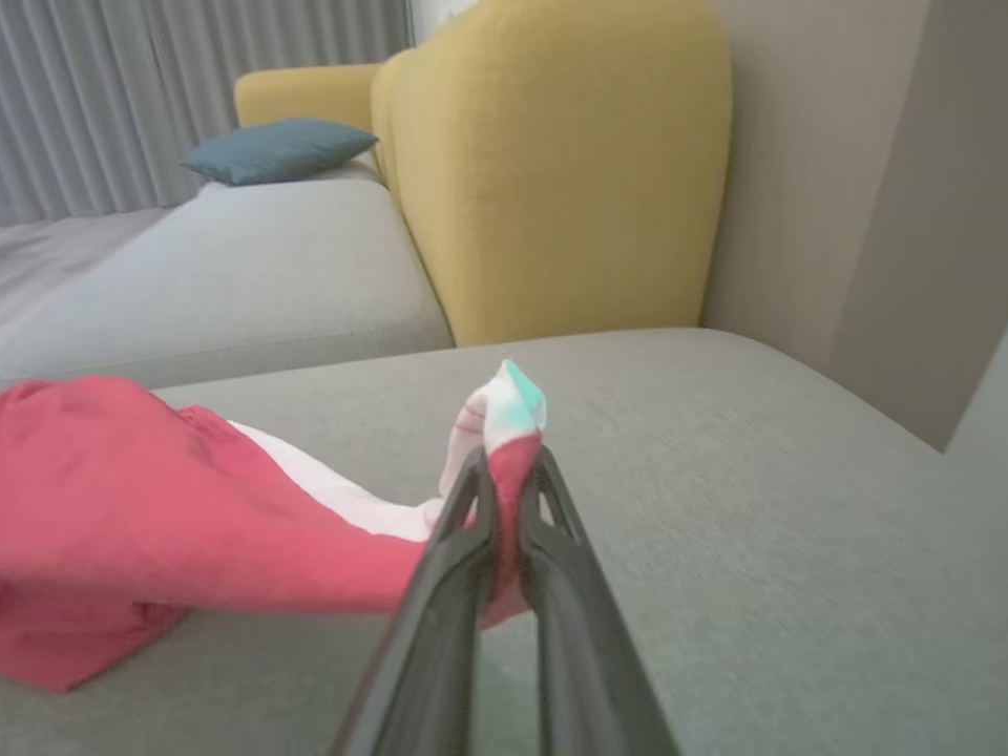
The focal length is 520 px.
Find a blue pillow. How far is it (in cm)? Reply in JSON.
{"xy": [279, 150], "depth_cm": 148.6}
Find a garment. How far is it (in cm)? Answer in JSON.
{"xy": [98, 510], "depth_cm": 15.7}
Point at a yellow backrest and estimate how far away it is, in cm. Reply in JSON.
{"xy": [550, 113], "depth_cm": 48.9}
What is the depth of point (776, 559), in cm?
25.7
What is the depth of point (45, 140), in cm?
285.2
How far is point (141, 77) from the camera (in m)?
2.846
